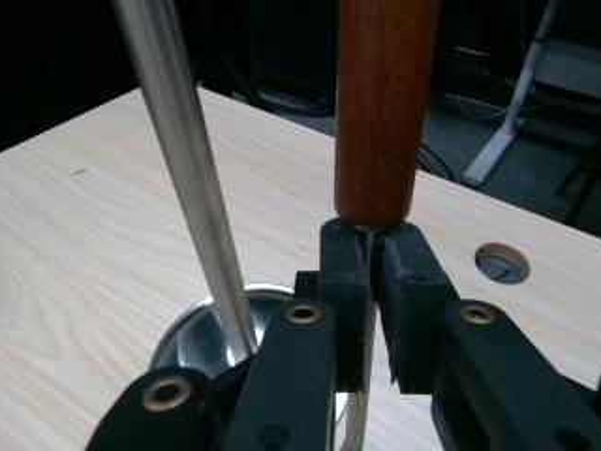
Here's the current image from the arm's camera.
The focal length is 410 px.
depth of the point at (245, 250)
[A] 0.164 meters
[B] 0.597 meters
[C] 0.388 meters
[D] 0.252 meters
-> C
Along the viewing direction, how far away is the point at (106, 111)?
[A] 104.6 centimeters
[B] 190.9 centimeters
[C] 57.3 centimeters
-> C
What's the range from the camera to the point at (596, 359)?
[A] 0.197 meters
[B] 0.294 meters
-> B
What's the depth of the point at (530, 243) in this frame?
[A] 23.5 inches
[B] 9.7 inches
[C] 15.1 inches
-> C
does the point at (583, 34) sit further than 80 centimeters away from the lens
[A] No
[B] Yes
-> B
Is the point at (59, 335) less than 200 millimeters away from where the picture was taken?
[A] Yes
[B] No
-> B
